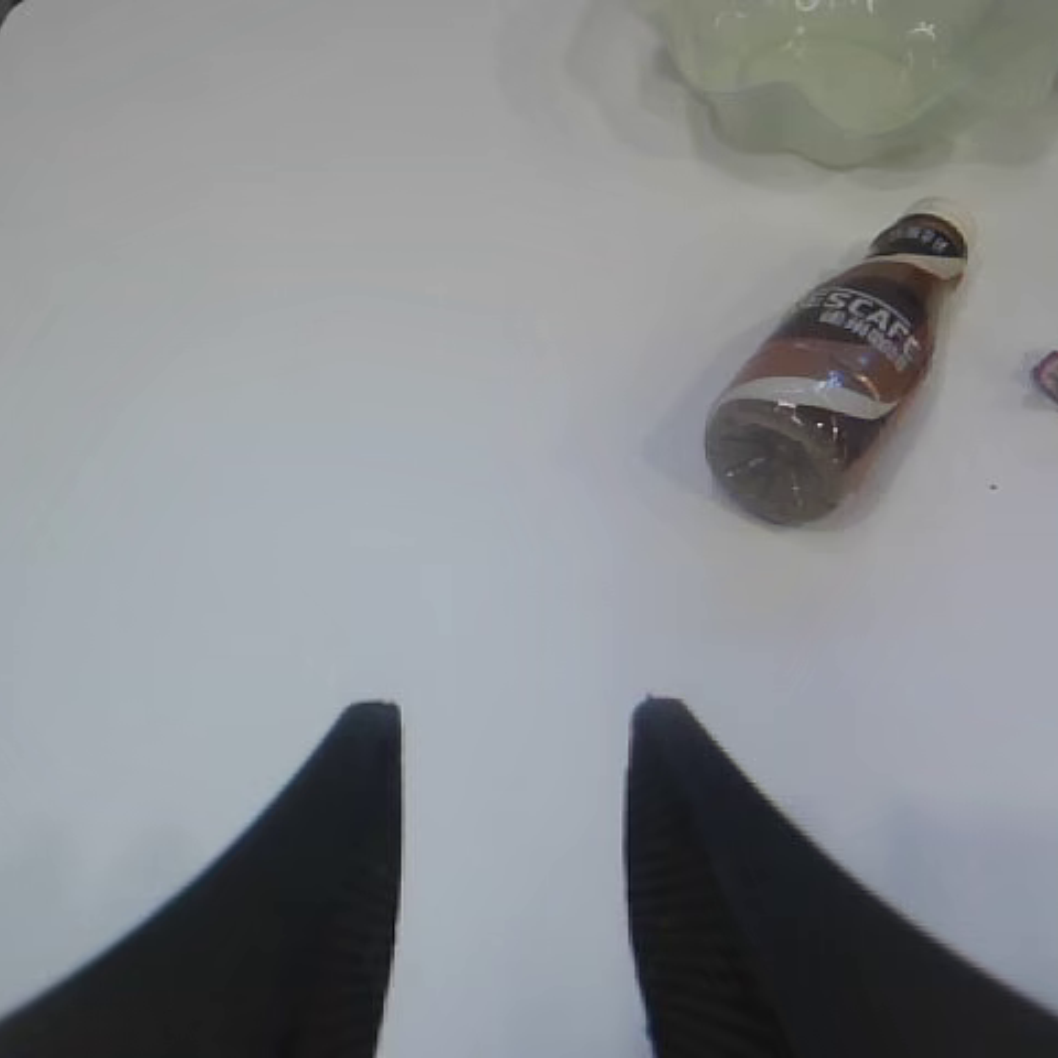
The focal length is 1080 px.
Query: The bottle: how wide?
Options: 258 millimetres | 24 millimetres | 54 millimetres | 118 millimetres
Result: 54 millimetres
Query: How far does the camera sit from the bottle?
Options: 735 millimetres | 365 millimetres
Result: 365 millimetres
